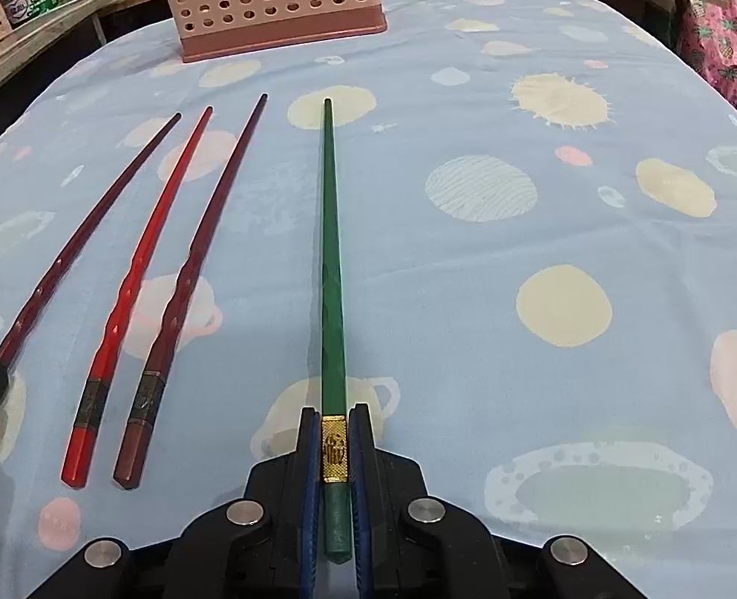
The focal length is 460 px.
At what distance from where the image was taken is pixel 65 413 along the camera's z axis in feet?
0.452

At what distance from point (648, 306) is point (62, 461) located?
21.5 centimetres

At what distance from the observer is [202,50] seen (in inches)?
13.67

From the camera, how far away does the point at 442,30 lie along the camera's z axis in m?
0.328

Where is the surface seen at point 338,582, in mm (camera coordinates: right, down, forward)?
(-7, 72, 102)

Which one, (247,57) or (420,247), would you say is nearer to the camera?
(420,247)

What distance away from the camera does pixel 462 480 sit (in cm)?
11.7

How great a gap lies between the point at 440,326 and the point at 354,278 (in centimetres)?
3.7

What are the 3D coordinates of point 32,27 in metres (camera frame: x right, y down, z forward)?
(-0.489, -0.413, 0.456)

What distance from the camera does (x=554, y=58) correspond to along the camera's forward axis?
285 millimetres

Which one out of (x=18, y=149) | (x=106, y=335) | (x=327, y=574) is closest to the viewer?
(x=327, y=574)

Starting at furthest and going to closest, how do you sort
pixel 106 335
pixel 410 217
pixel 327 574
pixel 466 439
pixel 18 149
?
pixel 18 149 → pixel 410 217 → pixel 106 335 → pixel 466 439 → pixel 327 574

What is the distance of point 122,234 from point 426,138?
15.8 cm

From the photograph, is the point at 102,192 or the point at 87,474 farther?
the point at 102,192

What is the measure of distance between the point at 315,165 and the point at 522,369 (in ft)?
0.450

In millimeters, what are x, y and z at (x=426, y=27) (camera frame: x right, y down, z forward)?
(52, -229, 337)

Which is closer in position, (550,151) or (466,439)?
(466,439)

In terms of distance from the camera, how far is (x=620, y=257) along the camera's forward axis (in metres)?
0.161

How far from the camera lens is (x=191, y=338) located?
0.155 meters

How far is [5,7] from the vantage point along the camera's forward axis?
54.3cm

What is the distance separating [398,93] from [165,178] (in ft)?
0.469

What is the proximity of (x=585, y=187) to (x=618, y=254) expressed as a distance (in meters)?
0.042

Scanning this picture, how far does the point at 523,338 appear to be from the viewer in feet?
0.471
